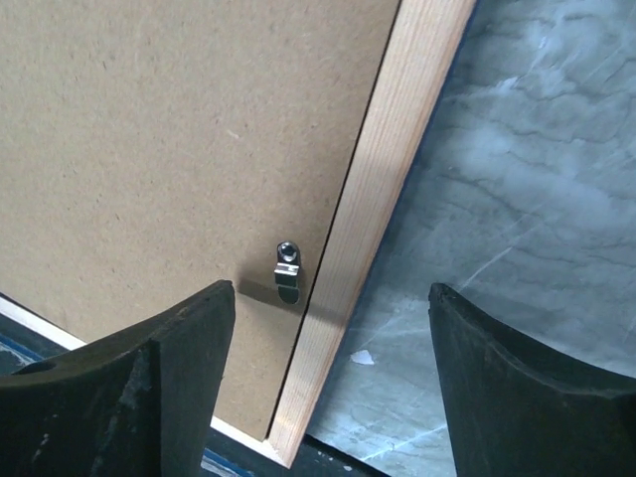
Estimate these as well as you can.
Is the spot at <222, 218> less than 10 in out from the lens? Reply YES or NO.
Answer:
YES
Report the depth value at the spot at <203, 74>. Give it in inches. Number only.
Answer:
5.0
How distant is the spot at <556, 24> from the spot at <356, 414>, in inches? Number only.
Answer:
6.9
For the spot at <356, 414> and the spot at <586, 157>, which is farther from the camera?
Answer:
spot at <356, 414>
